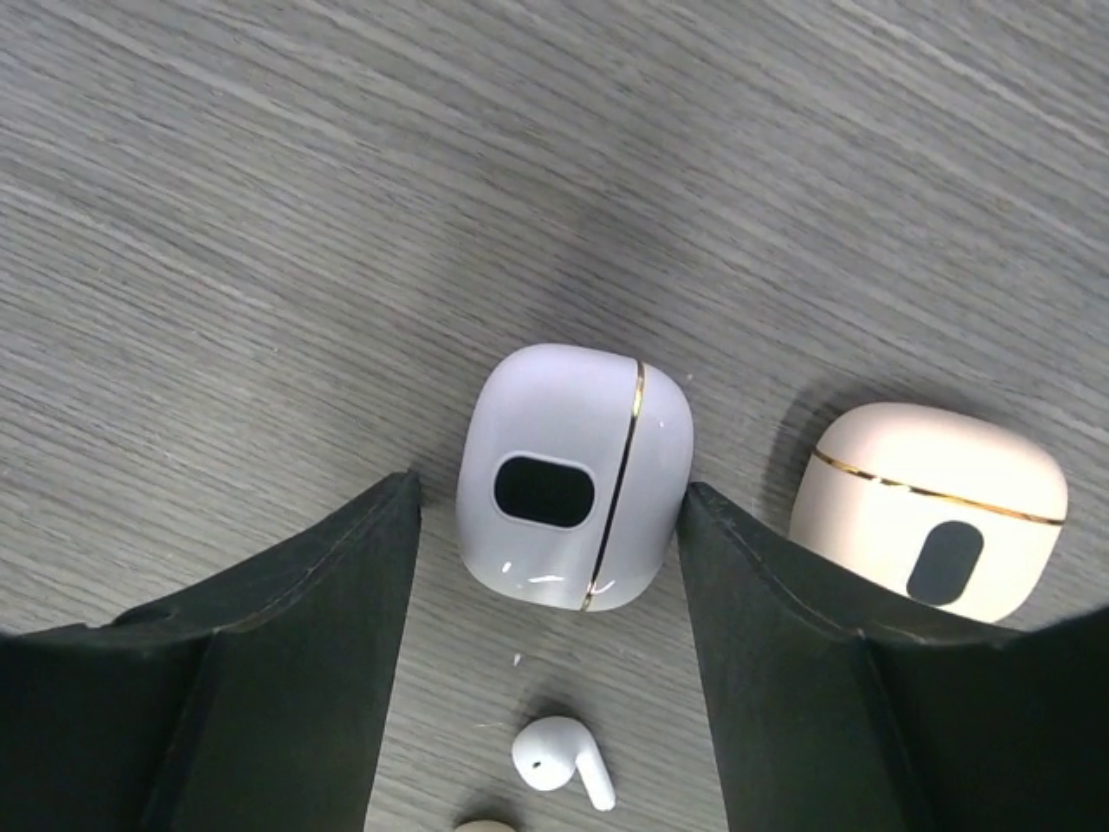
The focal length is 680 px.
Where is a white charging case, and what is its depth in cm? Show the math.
Position in the image: (579, 442)
Opposite edges: (548, 605), (598, 352)
Size in pixels = √((598 - 548)² + (605 - 352)²) = 258 px
Real size ≈ 5.2 cm
Distance = focal length · real size / size in pixels = 680 · 5.2 / 258 = 13.7 cm
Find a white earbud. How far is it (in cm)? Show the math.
Position in the image: (557, 746)
Opposite edges: (559, 788), (580, 724)
Size in pixels = √((580 - 559)² + (788 - 724)²) = 67 px
Real size ≈ 1.5 cm
Distance = focal length · real size / size in pixels = 680 · 1.5 / 67 = 15.2 cm
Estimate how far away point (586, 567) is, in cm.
13.3
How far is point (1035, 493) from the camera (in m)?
0.13
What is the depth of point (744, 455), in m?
0.15
